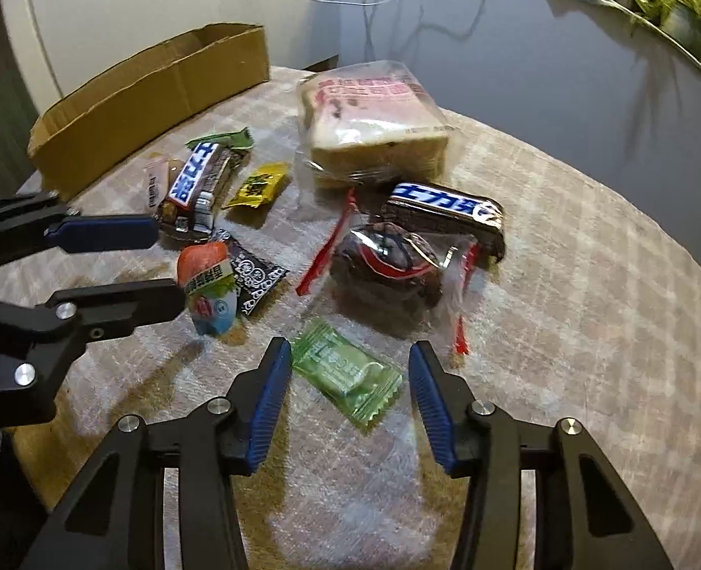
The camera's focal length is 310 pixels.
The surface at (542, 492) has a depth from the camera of 2.3 in.
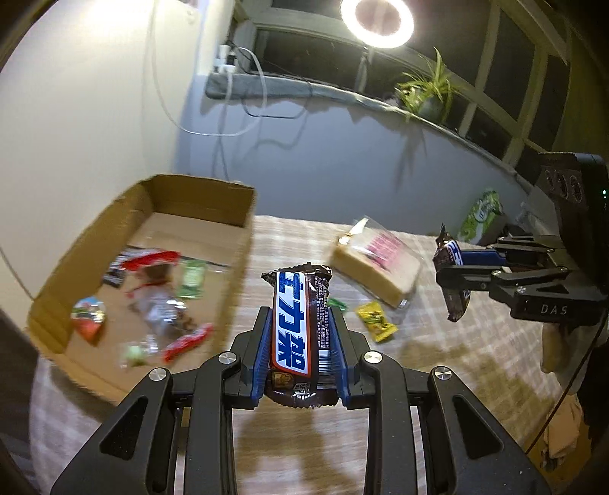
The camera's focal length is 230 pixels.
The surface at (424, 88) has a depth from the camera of 21.3 in.
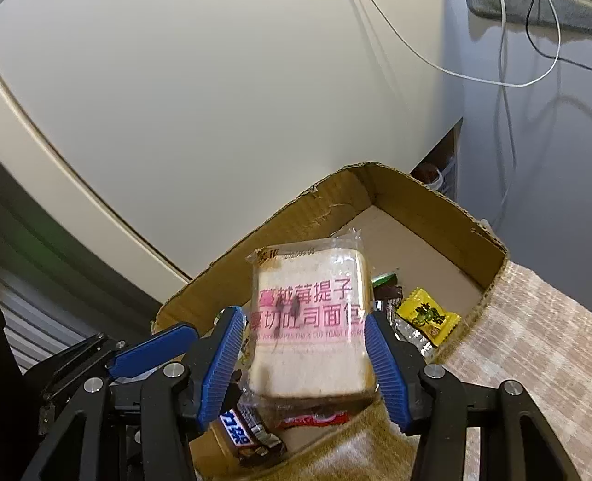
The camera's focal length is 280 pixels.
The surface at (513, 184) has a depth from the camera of 20.5 in.
